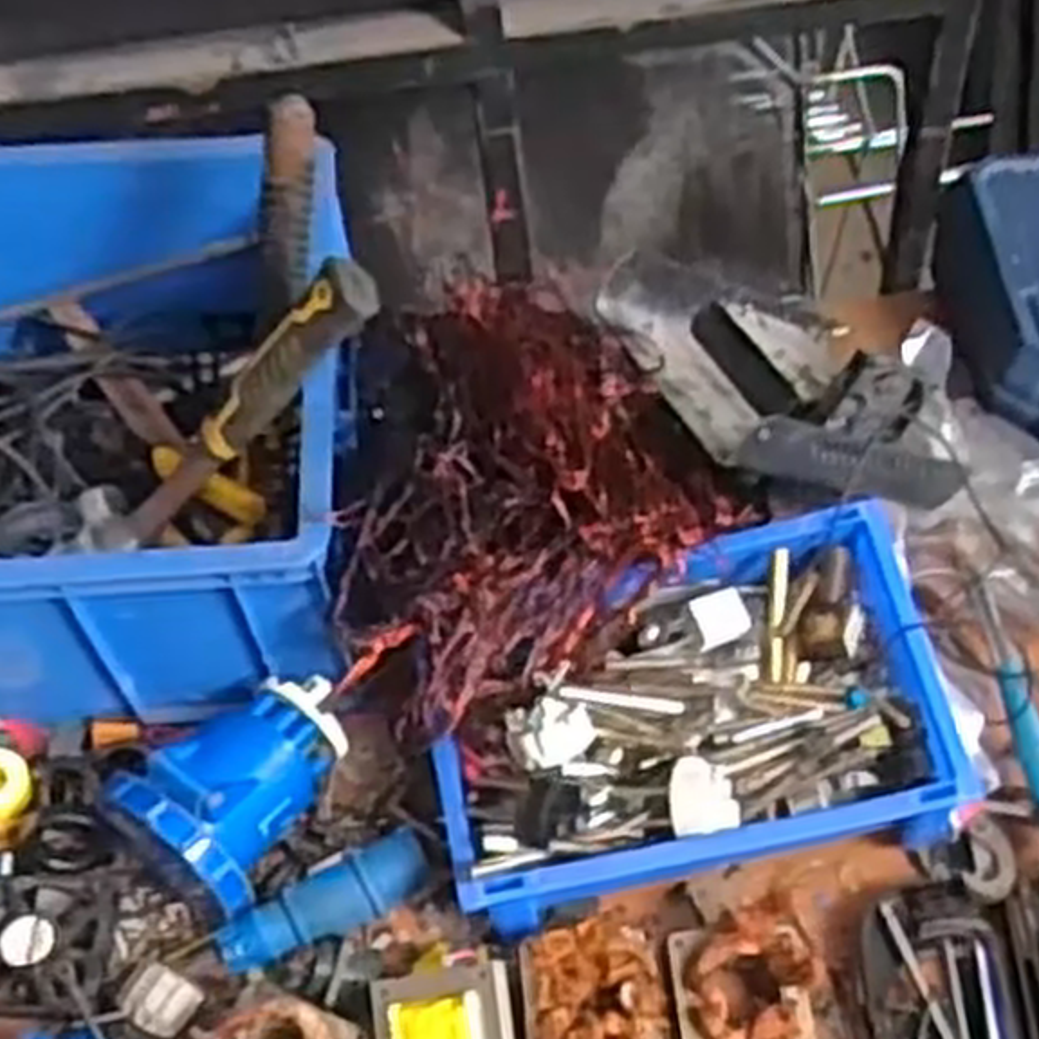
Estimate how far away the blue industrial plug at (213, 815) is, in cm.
85.7
